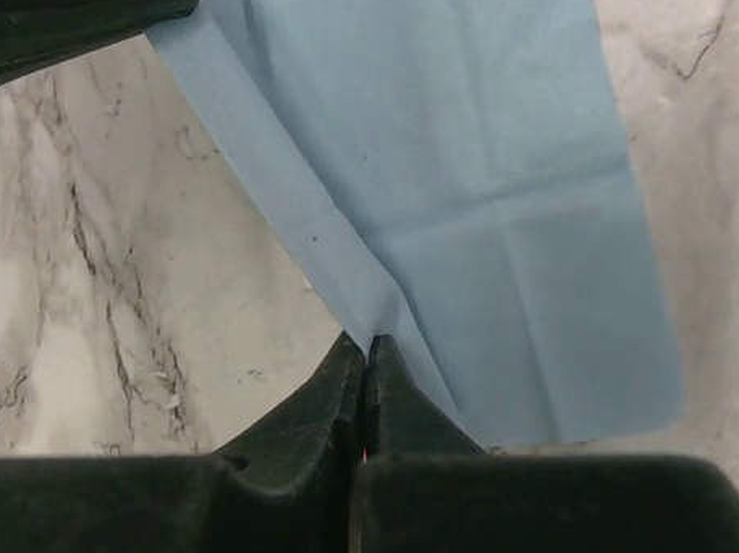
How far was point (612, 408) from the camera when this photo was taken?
0.151m

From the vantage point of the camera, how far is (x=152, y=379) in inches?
8.33

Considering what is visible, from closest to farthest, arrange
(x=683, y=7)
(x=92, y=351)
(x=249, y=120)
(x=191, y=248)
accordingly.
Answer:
(x=683, y=7)
(x=249, y=120)
(x=191, y=248)
(x=92, y=351)

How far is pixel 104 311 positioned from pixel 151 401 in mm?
34

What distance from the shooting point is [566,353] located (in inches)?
6.04

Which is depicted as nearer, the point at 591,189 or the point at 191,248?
the point at 591,189

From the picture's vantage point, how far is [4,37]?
0.100 metres

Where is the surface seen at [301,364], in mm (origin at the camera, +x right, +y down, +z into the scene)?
(-20, 26, 186)

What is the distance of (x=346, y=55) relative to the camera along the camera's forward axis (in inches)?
6.43

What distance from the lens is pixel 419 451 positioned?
0.080 m

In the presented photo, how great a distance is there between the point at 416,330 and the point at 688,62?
90 millimetres

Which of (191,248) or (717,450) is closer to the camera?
(717,450)

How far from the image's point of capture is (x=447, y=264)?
0.532 feet

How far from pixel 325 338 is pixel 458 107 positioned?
74 mm

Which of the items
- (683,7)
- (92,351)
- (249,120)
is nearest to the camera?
(683,7)

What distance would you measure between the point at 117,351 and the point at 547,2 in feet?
0.558

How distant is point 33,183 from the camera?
0.219 m

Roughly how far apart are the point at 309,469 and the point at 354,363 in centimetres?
5.0

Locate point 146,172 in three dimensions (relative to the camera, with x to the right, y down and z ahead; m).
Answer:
(-0.069, -0.032, 0.197)

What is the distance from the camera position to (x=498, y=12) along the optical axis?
146 millimetres

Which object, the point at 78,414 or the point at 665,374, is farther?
the point at 78,414

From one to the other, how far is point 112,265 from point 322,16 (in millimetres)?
107

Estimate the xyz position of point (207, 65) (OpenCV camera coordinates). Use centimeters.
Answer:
(-3.7, -4.8, 14.6)
